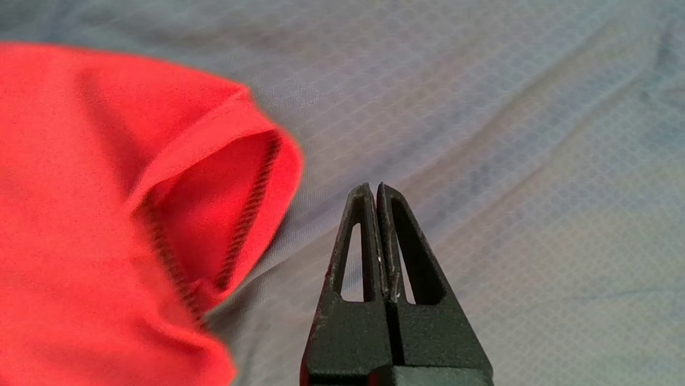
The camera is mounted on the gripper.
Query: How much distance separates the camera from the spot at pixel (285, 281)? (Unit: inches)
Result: 7.0 inches
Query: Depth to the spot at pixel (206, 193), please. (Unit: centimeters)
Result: 15.3 centimeters
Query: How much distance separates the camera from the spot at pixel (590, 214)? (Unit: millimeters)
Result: 217 millimeters
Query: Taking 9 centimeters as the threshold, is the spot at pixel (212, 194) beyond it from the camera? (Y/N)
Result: Y
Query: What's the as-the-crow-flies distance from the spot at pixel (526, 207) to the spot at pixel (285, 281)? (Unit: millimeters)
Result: 148 millimeters
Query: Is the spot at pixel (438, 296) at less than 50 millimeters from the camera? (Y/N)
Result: N
